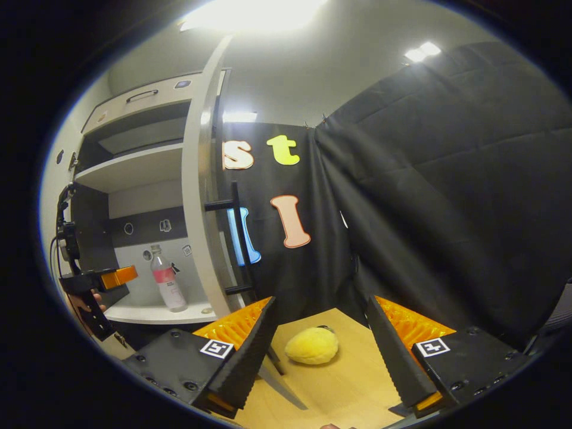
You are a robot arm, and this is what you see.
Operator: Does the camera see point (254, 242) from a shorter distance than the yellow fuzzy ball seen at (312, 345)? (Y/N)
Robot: N.
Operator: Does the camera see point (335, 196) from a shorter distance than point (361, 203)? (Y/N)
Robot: N.
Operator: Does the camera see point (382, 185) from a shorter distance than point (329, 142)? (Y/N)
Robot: Y.
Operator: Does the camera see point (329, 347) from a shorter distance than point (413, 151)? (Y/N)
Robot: Y.
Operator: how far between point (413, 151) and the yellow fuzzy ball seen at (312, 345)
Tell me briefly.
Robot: Straight line: 879 mm.
